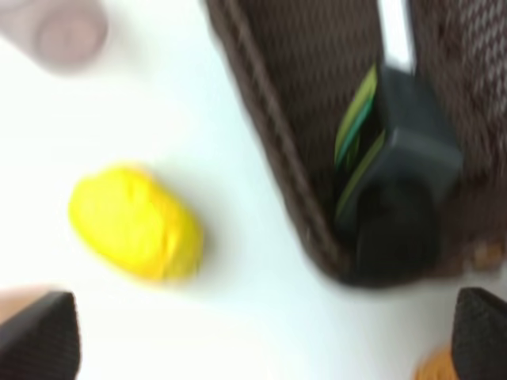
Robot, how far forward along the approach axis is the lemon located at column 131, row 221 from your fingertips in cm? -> 12.8
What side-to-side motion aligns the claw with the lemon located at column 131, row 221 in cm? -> 6.9 left
